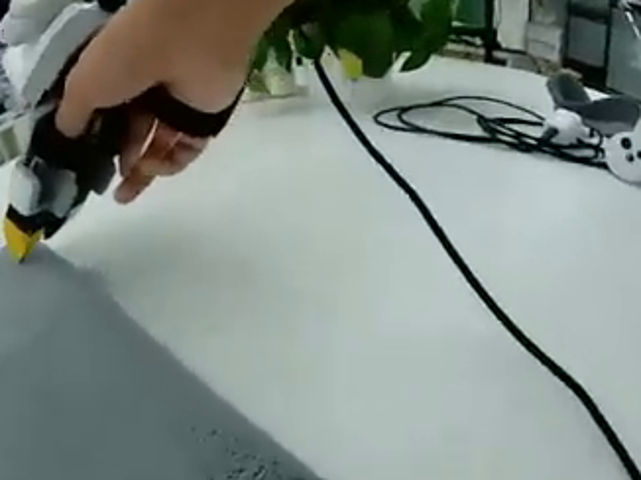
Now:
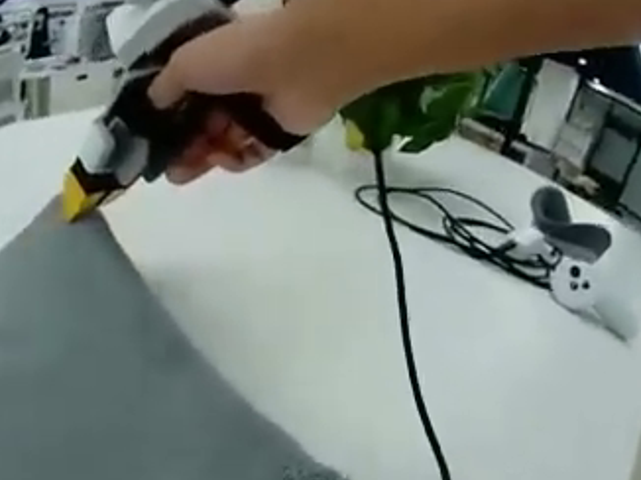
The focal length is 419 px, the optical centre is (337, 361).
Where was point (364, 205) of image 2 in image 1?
[388, 128]
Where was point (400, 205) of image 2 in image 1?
[426, 119]
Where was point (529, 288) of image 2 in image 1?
[585, 170]
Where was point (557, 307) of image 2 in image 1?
[618, 184]
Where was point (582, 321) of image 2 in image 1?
out of view
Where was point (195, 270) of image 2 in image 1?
[240, 228]
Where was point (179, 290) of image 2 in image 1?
[230, 253]
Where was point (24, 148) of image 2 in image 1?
[5, 189]
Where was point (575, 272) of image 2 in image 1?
[626, 144]
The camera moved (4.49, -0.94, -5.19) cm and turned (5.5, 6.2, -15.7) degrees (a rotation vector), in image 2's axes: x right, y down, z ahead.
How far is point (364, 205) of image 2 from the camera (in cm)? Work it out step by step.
Same point in image 1: (388, 128)
Lens distortion: too large to triangulate
Estimated depth ≈ 53.5 cm
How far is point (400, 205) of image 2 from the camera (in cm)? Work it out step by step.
Same point in image 1: (426, 119)
Lens distortion: too large to triangulate
Estimated depth ≈ 56.6 cm
